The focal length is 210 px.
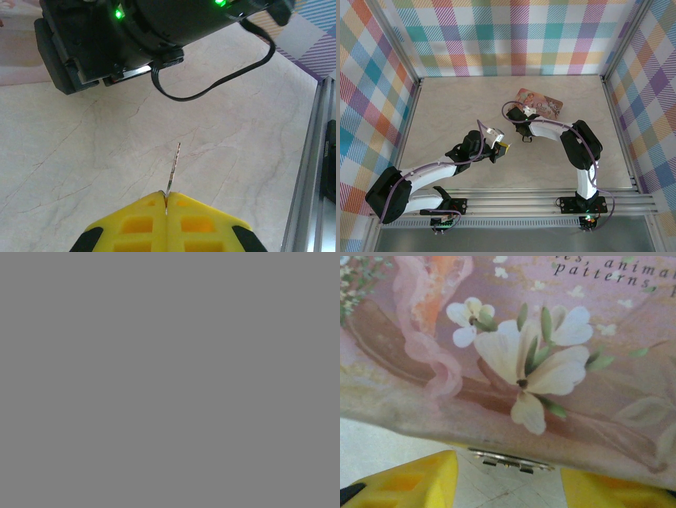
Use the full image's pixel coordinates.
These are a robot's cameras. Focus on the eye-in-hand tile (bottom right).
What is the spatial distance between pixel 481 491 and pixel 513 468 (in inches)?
0.91

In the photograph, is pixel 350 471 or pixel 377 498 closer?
pixel 377 498

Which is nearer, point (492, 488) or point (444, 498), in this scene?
point (444, 498)

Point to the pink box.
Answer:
(524,361)

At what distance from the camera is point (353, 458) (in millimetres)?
126

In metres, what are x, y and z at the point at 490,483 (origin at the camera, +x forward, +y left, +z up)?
(0.125, 0.009, -0.061)

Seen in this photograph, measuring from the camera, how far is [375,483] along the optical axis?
6.4cm

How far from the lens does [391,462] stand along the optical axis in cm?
12.6

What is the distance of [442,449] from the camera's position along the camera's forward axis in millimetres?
127

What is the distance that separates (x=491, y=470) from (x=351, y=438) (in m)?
0.090

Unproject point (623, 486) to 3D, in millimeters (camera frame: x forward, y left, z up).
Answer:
(60, -35, -30)

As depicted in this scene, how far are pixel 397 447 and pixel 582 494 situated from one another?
110mm

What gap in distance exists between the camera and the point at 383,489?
0.062 metres

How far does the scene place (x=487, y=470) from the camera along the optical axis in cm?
12.6

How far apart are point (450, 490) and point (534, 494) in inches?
2.37

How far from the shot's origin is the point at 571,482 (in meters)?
0.080

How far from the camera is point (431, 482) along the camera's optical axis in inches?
2.58

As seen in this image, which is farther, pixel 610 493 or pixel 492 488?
pixel 492 488
